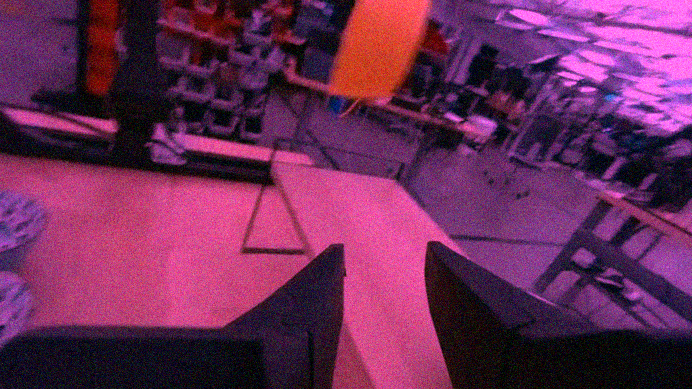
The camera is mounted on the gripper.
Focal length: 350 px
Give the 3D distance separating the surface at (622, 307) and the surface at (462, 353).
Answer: 2.946 m.
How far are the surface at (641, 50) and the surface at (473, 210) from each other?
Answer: 3.363 m.
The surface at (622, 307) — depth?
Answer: 2.281 m.
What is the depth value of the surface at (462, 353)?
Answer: 0.077 m.
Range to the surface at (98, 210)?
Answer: 0.467 m.
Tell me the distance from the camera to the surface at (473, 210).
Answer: 3.378 m.
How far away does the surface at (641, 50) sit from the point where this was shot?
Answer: 4.347 m.
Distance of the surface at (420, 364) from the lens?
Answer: 0.237 m.
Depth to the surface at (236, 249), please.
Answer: 0.496 m.
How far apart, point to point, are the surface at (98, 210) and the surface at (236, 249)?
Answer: 0.191 m.
